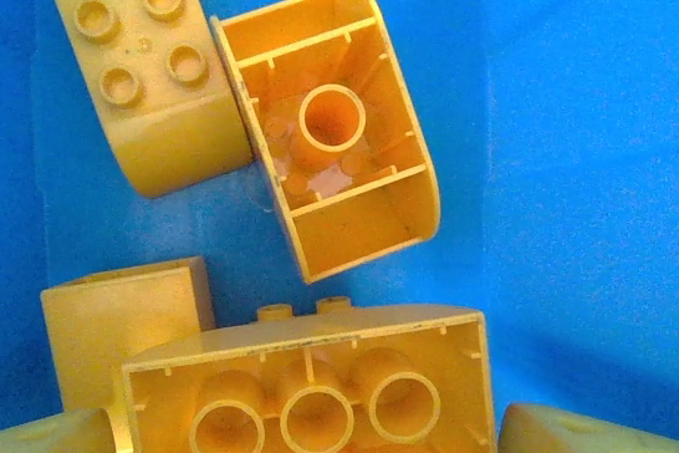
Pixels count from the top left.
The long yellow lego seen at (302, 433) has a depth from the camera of 87 mm.
